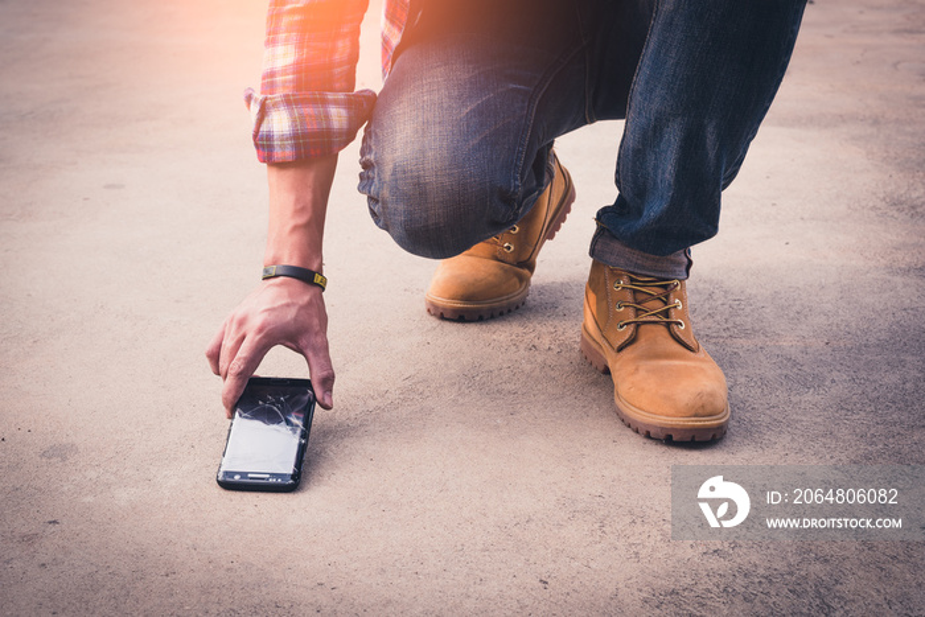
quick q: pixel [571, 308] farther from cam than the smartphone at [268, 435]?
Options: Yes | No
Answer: Yes
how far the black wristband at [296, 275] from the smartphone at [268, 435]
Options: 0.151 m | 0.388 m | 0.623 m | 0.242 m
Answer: 0.151 m
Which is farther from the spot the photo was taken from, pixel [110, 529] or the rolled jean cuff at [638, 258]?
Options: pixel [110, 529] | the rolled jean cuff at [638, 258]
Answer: the rolled jean cuff at [638, 258]
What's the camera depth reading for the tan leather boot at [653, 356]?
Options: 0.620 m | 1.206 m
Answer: 1.206 m
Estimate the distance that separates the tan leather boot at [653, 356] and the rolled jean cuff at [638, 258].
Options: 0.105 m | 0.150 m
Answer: 0.105 m
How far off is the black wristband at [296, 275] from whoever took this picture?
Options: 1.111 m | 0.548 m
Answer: 1.111 m
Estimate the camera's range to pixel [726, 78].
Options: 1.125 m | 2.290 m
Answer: 1.125 m
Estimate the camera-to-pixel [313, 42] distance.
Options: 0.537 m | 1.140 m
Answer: 1.140 m
